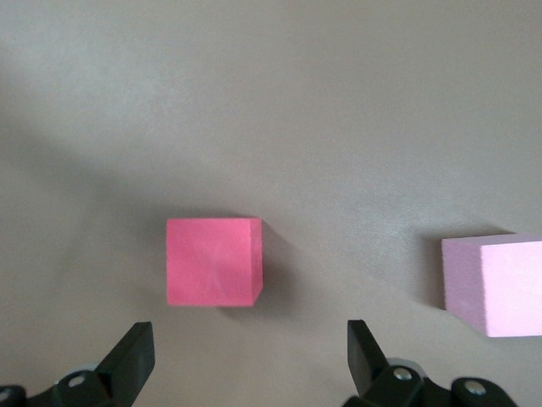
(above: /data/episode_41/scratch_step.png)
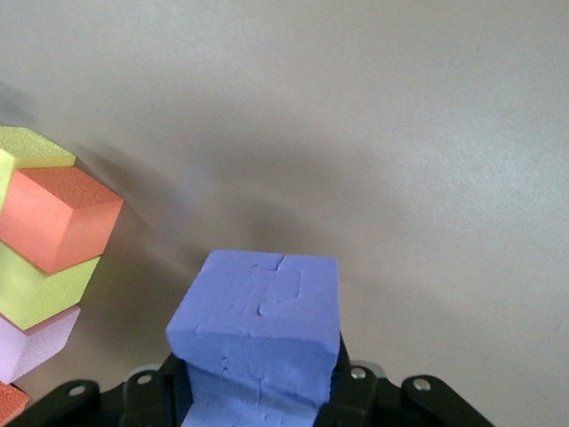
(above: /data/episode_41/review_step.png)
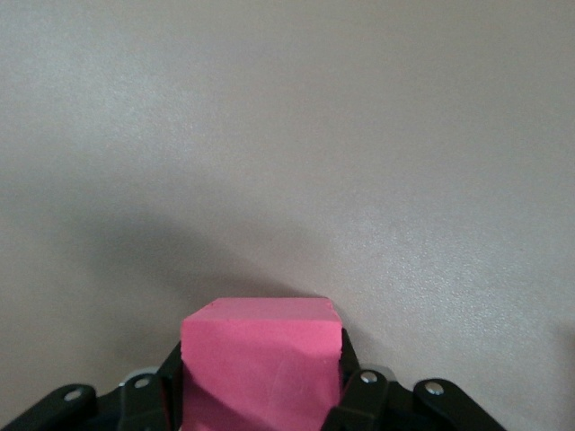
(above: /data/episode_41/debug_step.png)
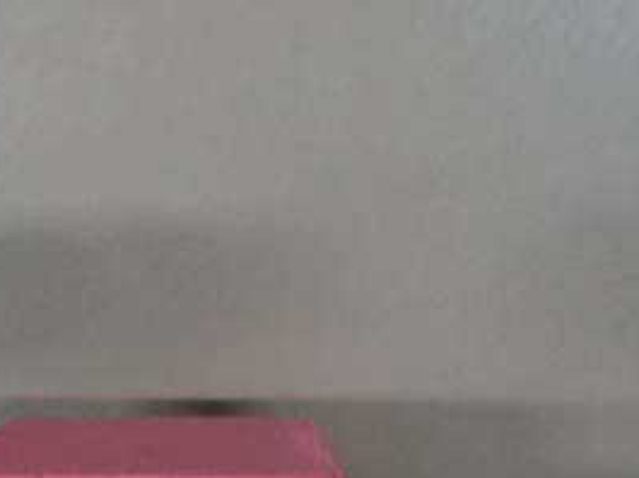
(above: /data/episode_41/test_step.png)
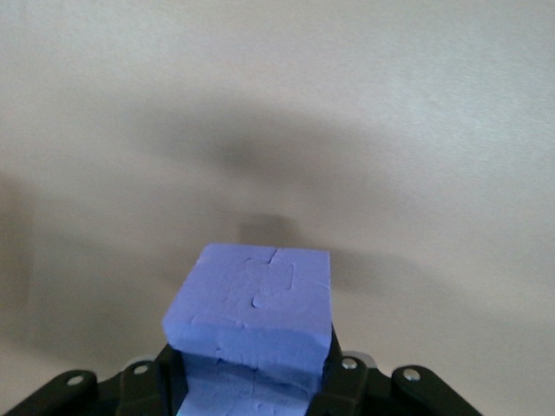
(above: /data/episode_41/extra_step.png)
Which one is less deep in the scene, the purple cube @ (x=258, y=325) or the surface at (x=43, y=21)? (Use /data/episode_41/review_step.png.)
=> purple cube @ (x=258, y=325)
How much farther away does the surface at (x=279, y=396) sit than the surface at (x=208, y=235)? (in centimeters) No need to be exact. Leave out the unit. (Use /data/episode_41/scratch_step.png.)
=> 5
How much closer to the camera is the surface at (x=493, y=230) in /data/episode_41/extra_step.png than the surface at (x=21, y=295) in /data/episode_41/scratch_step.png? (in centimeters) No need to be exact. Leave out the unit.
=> 9
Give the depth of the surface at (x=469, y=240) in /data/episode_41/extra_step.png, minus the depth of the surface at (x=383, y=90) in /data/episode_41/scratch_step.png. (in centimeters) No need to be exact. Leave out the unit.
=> -7
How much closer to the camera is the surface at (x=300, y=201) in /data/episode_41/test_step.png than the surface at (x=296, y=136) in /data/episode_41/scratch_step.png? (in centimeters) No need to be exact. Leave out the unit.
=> 7
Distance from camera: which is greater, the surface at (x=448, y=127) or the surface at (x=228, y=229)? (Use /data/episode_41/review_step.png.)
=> surface at (x=228, y=229)
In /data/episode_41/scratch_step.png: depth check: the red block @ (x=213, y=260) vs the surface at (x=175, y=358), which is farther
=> surface at (x=175, y=358)
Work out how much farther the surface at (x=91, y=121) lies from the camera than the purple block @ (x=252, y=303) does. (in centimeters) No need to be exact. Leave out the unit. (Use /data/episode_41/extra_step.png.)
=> 11
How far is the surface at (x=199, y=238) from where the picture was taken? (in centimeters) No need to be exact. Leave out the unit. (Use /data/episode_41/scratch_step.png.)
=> 23
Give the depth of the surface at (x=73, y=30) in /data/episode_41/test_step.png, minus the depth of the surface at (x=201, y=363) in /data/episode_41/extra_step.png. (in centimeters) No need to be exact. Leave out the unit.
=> 8
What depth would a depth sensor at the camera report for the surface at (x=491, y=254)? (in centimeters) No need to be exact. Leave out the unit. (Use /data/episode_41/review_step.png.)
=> 25
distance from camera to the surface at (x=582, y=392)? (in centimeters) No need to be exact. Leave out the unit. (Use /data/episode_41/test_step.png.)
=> 22
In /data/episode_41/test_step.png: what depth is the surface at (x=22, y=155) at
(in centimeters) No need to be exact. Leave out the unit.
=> 21
